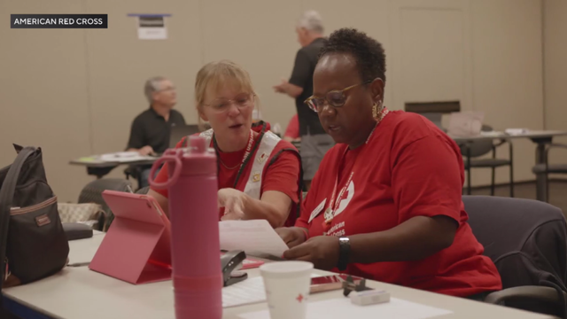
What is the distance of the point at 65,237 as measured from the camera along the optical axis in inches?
67.5

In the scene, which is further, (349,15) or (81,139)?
(349,15)

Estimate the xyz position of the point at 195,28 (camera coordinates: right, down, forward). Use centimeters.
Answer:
(-101, -149, 731)

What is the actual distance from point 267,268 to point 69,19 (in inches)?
250

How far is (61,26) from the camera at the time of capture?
21.8 ft

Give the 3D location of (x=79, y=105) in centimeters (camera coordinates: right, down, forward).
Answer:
(-215, -57, 676)

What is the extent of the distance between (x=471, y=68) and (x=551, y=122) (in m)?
1.68

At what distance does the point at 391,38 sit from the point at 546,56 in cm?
283

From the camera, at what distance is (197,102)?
231 centimetres

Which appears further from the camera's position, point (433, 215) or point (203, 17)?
point (203, 17)

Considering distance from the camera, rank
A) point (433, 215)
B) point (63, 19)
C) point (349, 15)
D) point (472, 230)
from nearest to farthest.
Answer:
point (433, 215), point (472, 230), point (63, 19), point (349, 15)

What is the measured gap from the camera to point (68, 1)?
6.70 m

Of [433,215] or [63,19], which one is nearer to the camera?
[433,215]

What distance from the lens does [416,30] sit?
8.79 metres

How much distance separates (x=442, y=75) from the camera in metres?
9.00

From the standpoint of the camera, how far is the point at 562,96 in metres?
9.59

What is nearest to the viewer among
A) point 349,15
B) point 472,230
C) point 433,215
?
point 433,215

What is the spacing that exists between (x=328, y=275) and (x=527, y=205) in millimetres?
694

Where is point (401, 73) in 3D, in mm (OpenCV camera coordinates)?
(1606, -1173, 8695)

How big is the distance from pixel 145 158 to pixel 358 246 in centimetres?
389

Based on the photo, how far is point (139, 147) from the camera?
242 inches

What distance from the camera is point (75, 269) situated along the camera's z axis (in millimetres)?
1746

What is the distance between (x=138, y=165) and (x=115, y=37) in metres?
2.13
